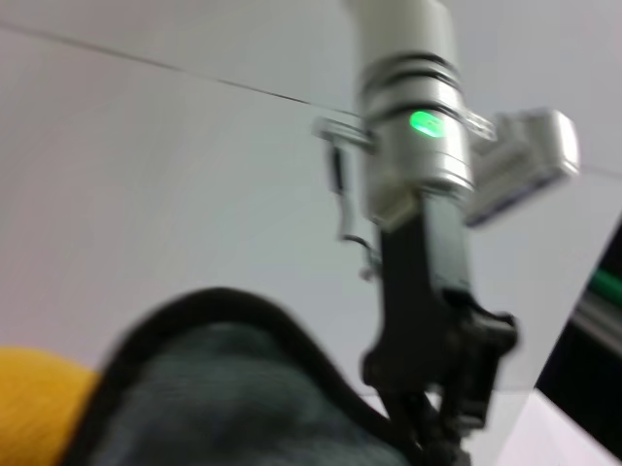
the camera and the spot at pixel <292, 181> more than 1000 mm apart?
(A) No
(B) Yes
A
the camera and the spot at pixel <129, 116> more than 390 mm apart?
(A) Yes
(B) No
A
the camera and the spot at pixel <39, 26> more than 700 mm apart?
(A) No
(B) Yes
A
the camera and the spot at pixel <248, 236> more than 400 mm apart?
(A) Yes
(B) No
A
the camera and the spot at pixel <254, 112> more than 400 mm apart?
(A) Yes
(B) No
A
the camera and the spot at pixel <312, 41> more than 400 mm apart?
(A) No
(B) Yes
B
